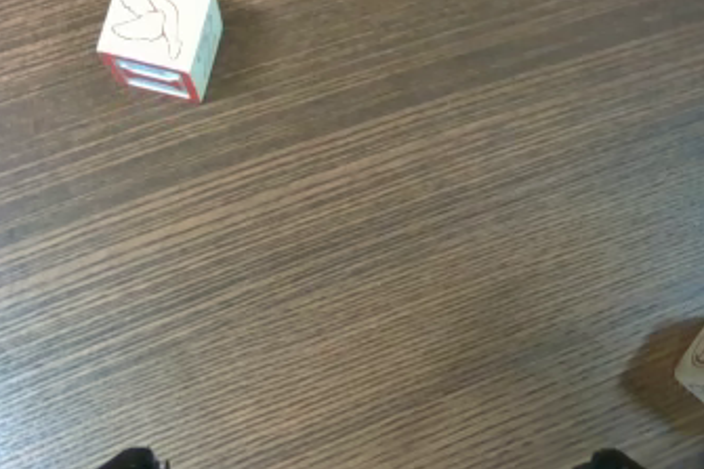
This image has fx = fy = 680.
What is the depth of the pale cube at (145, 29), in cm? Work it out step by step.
True span ≈ 3.5 cm
Endpoints: (106, 19), (216, 48)
Span in the image = √((216 − 106)² + (48 − 19)²) = 114 px
Depth = focal length × true span ÷ span in the image = 680 × 3.5 ÷ 114 = 20.9 cm
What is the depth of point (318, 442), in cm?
22.9
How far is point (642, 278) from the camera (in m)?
0.25
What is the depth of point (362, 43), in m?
0.25
